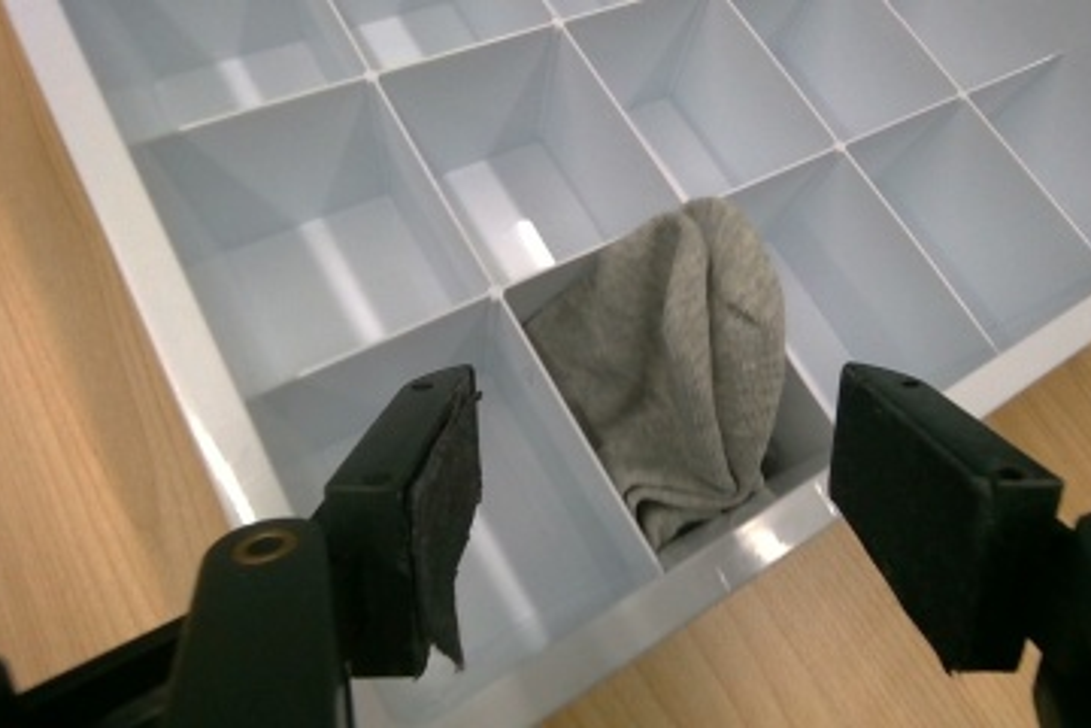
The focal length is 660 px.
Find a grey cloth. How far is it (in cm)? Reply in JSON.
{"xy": [674, 365], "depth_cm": 14.8}
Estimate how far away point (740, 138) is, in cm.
24.0
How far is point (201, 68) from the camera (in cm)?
22.9
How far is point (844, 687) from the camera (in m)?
0.20
